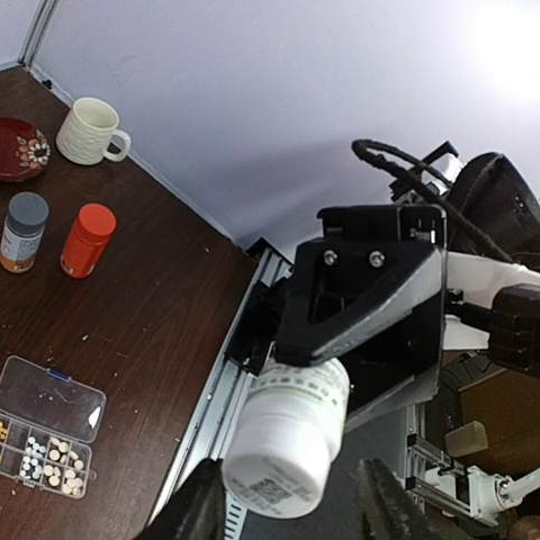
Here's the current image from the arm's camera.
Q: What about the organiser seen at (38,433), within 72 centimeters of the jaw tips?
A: yes
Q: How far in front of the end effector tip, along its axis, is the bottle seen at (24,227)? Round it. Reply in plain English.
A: The bottle seen at (24,227): 29 centimeters.
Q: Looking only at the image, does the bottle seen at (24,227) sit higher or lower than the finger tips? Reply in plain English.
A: The bottle seen at (24,227) is higher in the image.
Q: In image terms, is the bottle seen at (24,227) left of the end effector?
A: yes
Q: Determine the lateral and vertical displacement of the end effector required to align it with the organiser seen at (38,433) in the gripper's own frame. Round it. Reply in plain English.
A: It's 29 centimeters to the left and 21 centimeters down.
